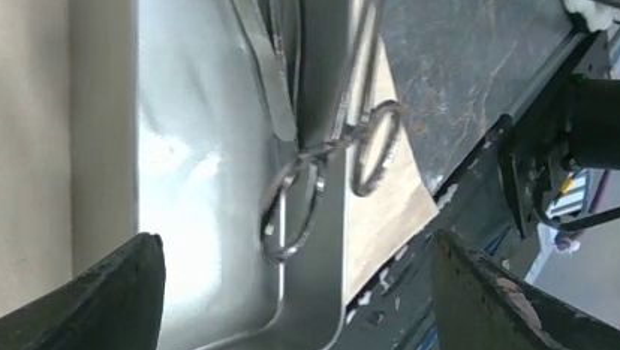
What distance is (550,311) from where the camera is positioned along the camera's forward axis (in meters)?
0.096

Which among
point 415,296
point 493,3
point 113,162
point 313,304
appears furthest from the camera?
point 493,3

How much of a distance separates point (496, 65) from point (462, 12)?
0.053 m

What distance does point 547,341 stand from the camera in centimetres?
8.4

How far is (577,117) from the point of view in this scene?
43.3cm

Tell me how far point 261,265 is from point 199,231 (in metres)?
0.034

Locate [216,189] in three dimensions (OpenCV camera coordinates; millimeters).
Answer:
(-31, 5, 215)

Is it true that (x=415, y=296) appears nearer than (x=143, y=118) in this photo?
No

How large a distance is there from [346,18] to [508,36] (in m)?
0.197

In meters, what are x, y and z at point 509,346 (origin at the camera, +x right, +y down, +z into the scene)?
(0.028, 0.024, 0.093)

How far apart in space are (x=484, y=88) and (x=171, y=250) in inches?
9.13

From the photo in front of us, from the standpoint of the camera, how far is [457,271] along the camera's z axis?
12.3cm

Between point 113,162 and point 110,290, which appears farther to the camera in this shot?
point 113,162

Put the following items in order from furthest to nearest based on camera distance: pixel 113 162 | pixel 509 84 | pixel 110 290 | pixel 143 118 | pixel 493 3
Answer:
pixel 509 84 → pixel 493 3 → pixel 143 118 → pixel 113 162 → pixel 110 290

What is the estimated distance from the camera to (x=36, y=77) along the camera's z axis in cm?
16.2

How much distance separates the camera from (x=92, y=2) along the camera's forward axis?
16.1 cm

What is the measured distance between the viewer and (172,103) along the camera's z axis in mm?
197

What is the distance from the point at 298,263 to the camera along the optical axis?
24.5cm

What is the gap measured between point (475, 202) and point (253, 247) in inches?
7.29

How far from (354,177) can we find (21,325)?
187mm

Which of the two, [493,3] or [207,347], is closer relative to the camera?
[207,347]

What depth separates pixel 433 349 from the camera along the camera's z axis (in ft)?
1.135

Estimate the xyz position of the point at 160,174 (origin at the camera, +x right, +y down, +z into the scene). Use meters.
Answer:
(-0.045, 0.000, 0.196)
